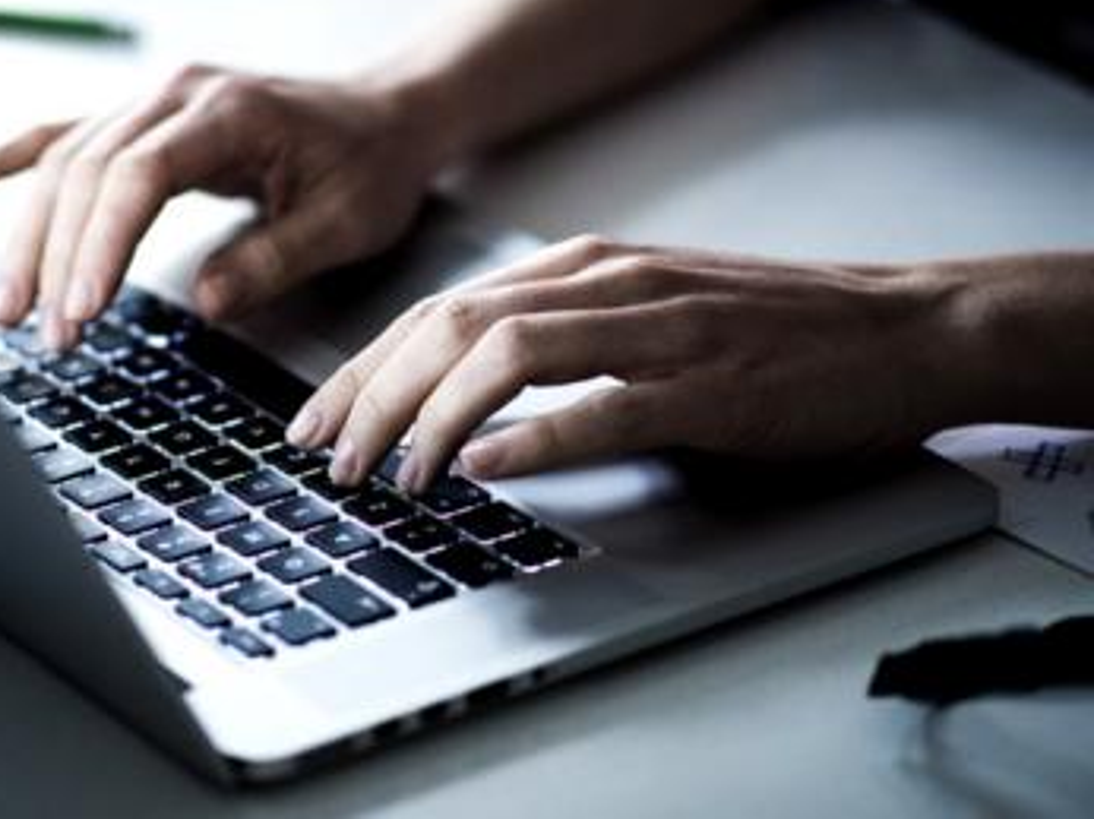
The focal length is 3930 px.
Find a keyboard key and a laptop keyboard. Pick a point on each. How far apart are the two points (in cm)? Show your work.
Keyboard key: pixel (403, 577), depth ≈ 115.9 cm
Laptop keyboard: pixel (229, 479), depth ≈ 122.3 cm
Offset in the image plane ≈ 6.0 cm
Depth offset = 122.3 - 115.9 = 6.4 cm
Distance = sqrt(offset in the image plane^2 + depth offset^2) = sqrt(6.0^2 + 6.4^2) = 8.8 cm
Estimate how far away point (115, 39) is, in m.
1.641
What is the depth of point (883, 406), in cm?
121.8
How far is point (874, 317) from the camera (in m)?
1.240
